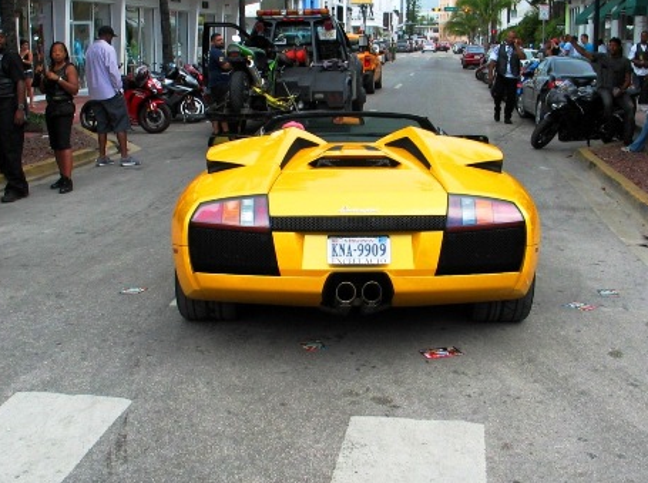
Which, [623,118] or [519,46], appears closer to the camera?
[623,118]

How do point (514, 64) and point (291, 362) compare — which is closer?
point (291, 362)

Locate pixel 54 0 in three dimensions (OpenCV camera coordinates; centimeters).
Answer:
(-822, -735, 2737)

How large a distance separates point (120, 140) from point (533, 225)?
8.72 metres

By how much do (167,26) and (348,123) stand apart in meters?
19.8

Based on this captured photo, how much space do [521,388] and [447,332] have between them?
2.88 feet

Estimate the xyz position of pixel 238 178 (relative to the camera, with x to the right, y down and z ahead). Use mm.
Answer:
(-481, -353, 5087)

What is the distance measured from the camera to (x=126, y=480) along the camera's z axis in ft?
11.8

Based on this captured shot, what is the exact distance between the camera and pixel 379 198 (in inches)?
188

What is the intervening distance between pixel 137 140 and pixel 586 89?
794 cm

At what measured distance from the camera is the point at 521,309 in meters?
5.43

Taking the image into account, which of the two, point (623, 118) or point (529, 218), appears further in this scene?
point (623, 118)

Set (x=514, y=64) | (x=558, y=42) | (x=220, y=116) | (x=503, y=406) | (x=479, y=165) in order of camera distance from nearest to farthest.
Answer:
(x=503, y=406) < (x=479, y=165) < (x=220, y=116) < (x=514, y=64) < (x=558, y=42)

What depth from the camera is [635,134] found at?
627 inches

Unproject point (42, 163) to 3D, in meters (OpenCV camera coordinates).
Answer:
(-3.94, -1.09, 12.60)

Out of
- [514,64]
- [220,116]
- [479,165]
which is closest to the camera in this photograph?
[479,165]

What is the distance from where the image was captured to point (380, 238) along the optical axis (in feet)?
15.4

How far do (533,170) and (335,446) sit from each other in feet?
31.1

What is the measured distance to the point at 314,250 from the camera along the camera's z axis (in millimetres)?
4702

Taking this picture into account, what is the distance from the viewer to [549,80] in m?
17.0

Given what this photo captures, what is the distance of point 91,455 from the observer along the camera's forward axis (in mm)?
3817

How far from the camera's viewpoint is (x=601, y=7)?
34174 millimetres

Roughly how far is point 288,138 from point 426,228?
140 cm
